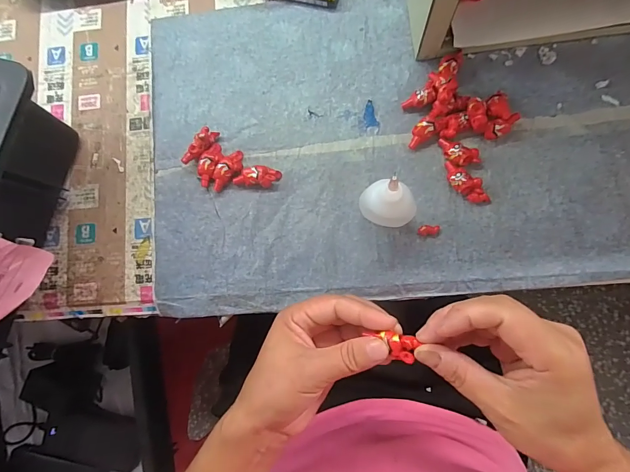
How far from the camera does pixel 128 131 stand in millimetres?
358

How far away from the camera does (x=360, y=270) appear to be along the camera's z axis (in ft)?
1.052

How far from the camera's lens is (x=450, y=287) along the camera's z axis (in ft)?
1.037

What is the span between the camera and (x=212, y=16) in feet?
1.206

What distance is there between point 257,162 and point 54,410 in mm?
540

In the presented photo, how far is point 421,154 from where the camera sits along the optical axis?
330 millimetres

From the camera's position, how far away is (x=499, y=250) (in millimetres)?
311

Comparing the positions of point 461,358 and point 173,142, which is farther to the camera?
point 173,142

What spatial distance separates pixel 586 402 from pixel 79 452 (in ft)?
2.235

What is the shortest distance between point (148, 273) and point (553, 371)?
1.050 feet

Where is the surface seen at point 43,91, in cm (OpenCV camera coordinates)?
(-28.1, -15.0, 37.2)

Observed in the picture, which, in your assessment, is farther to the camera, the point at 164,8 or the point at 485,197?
the point at 164,8

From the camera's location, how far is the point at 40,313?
345 mm

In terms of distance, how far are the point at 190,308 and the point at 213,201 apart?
10.1 centimetres

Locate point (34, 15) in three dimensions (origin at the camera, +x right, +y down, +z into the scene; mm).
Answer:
(-299, -234, 382)

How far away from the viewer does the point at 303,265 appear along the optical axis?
0.325 metres

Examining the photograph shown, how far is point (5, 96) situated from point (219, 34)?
7.55 inches

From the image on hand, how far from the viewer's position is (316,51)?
350 millimetres

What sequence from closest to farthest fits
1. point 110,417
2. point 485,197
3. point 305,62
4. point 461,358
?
point 461,358 < point 485,197 < point 305,62 < point 110,417

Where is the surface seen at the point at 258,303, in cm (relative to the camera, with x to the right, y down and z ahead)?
(-5.1, 6.1, 32.7)

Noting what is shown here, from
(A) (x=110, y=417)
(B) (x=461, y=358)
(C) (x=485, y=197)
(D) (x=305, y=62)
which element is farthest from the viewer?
(A) (x=110, y=417)

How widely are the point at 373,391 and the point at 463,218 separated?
0.710ft

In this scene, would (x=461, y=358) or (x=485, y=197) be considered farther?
(x=485, y=197)
